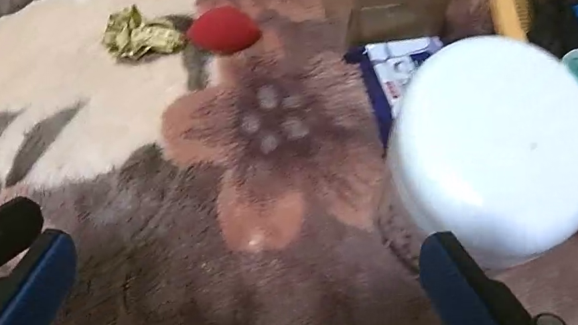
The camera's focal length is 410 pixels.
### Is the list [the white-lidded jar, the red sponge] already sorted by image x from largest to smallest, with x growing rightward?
yes

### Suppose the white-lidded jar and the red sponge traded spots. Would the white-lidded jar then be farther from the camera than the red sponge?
yes

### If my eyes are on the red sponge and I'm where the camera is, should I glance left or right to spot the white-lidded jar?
right

